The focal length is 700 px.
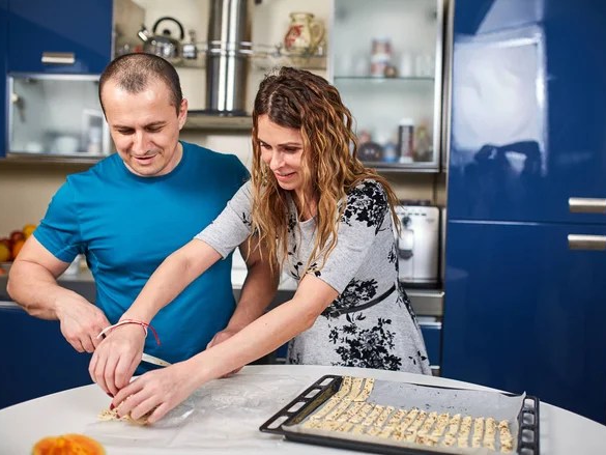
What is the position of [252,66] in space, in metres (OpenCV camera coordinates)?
(-0.22, -0.69, 3.03)

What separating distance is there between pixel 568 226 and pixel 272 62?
1387 millimetres

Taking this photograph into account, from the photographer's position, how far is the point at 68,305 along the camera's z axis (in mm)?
1453

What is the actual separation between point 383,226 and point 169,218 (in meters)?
0.53

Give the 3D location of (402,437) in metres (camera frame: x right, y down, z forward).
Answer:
(0.14, 0.31, 1.02)

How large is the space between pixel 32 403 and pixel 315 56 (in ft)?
6.95

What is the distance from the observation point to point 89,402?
4.16 ft

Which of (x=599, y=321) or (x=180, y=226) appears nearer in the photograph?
(x=180, y=226)

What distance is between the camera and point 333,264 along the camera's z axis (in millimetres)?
1344

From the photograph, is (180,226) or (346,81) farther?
(346,81)

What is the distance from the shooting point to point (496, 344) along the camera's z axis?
2680mm

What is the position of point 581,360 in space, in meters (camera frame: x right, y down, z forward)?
(1.04, 0.50, 2.64)

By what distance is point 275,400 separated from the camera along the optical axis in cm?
127

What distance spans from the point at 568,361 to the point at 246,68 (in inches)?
68.9

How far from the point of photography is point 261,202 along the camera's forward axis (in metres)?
1.53

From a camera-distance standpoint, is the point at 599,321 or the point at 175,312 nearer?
the point at 175,312

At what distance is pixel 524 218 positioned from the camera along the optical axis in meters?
2.66

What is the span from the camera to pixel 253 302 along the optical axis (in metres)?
1.74

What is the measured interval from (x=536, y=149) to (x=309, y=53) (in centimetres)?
102

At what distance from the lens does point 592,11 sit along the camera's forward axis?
2619 mm

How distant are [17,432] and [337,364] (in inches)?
28.0
